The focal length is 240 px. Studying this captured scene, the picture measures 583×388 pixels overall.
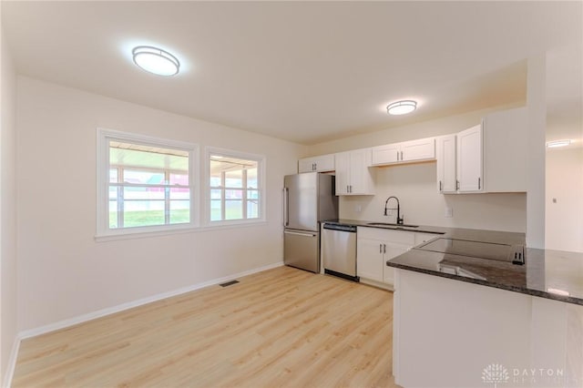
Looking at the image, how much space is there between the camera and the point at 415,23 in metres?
1.60

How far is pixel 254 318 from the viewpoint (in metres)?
2.68

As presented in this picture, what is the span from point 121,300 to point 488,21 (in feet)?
14.0

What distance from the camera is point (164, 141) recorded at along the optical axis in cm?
327

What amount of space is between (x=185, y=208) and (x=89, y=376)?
2.08 metres

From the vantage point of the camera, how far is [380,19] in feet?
5.15

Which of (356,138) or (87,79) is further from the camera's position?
(356,138)

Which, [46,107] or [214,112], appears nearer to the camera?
[46,107]

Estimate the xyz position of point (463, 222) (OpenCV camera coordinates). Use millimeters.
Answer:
(2407, 402, 3385)

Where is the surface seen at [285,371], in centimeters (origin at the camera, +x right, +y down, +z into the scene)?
(-5, 137, 187)

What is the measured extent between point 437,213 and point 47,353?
467cm

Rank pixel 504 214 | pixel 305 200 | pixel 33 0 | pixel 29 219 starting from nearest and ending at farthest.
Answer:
1. pixel 33 0
2. pixel 29 219
3. pixel 504 214
4. pixel 305 200

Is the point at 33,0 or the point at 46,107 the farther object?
the point at 46,107

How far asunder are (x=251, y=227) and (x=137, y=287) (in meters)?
1.87

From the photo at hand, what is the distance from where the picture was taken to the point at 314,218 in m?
4.32

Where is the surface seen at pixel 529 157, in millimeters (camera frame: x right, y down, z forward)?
(2002, -310, 2029)

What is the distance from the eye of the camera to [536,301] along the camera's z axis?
1.23m

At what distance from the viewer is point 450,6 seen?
146cm

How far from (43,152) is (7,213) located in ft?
2.80

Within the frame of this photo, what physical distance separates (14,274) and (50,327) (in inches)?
27.0

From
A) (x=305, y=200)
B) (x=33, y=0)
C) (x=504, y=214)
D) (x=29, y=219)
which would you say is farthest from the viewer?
(x=305, y=200)

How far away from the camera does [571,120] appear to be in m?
3.57

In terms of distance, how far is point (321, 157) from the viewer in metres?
4.73
